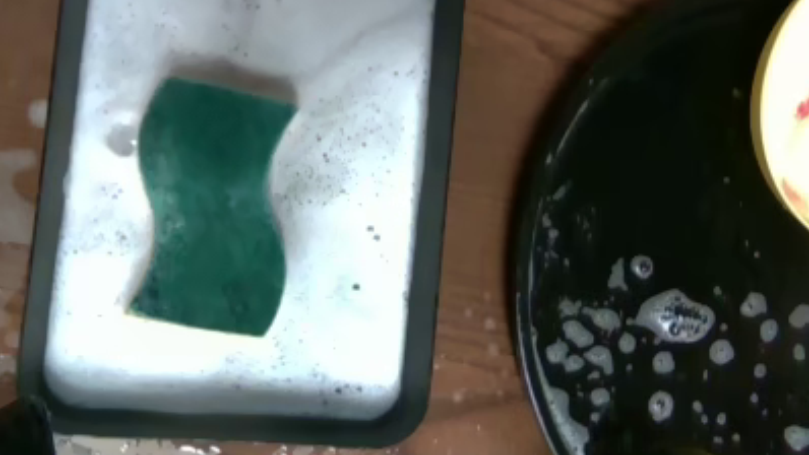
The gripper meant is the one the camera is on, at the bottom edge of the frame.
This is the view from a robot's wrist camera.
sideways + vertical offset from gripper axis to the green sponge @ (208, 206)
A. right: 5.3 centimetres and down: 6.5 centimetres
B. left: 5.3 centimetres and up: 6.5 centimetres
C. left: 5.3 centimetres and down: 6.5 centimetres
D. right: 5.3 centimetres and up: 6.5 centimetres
C
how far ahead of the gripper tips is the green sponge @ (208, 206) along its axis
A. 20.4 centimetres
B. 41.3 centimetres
A
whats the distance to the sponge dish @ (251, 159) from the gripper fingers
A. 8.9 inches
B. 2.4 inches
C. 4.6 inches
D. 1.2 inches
A
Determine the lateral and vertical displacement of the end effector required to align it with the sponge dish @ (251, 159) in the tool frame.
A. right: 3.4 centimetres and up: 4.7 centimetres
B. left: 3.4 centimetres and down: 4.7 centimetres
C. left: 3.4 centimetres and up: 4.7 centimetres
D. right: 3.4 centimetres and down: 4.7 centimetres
B
